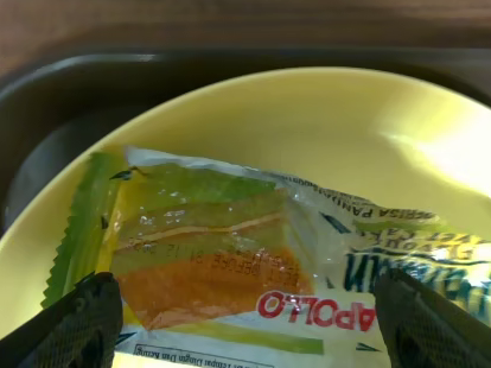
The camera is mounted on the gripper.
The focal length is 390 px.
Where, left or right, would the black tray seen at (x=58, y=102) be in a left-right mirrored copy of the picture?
Right.

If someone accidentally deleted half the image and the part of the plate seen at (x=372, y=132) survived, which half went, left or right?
Left.

